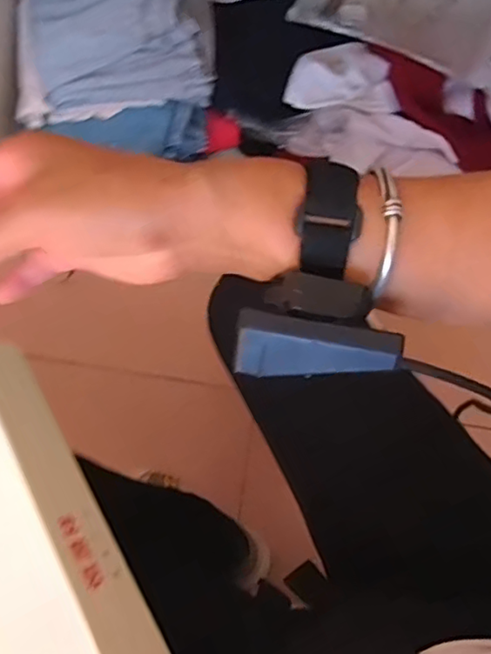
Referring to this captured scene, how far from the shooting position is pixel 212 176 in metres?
0.252

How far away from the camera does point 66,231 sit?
0.253 metres

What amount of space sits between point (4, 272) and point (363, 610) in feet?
1.171

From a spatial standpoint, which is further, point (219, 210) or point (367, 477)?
point (367, 477)

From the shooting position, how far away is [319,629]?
451 mm

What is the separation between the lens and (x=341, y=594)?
1.521ft

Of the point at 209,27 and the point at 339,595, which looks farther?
the point at 209,27

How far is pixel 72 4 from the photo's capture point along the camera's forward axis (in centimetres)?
75.1

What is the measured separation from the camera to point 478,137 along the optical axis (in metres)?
0.863

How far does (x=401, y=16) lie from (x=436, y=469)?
2.328 ft

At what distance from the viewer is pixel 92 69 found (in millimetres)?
759

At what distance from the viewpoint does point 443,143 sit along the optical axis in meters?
0.828

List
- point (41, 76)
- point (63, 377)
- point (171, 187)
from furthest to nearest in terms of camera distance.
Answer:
point (63, 377) → point (41, 76) → point (171, 187)

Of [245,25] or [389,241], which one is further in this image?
[245,25]

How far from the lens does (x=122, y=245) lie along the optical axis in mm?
257

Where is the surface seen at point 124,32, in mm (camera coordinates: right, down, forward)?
(-151, -368, 739)

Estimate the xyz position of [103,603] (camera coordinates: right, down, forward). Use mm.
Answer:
(-84, 163, 349)

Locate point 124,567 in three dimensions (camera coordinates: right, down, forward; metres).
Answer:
(-0.077, 0.154, 0.379)

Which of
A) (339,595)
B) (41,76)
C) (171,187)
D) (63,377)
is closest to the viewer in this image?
(171,187)

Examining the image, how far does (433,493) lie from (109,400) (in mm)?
528

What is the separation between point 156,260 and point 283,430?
0.284 meters

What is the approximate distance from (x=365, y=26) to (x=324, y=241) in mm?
726

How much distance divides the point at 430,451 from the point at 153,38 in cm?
59.3
